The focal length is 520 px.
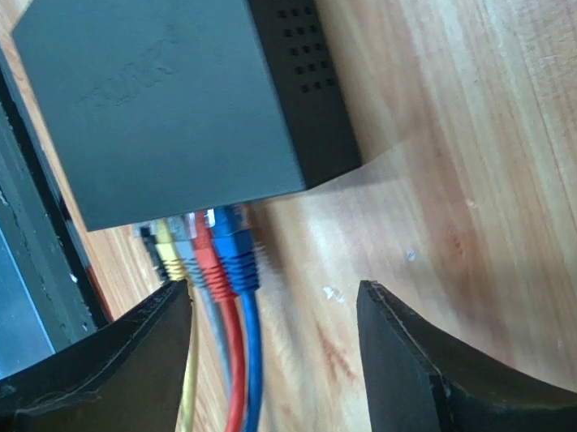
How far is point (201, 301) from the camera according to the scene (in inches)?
9.83

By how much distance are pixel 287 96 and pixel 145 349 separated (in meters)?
0.07

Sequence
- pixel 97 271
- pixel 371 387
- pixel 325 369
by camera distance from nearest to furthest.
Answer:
pixel 371 387
pixel 325 369
pixel 97 271

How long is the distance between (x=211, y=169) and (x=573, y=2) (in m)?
0.10

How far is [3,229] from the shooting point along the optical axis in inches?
17.38

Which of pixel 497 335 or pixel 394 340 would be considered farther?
pixel 497 335

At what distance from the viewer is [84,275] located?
0.37 m

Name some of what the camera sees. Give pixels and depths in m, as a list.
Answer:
- blue plug [238,253]: 0.185 m

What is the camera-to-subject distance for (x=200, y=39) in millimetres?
150

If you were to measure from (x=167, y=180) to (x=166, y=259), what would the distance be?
0.04m

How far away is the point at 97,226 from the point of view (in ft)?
0.79

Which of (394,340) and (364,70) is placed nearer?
(394,340)

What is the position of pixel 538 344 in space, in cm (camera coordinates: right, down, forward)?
(6.4, 3.3, 13.5)

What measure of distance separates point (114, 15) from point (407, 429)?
157 millimetres

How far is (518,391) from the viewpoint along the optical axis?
0.07m

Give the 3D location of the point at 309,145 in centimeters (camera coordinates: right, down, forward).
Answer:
(0.6, -1.9, 14.2)

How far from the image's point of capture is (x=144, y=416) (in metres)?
0.10

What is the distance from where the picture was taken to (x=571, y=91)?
0.364 feet
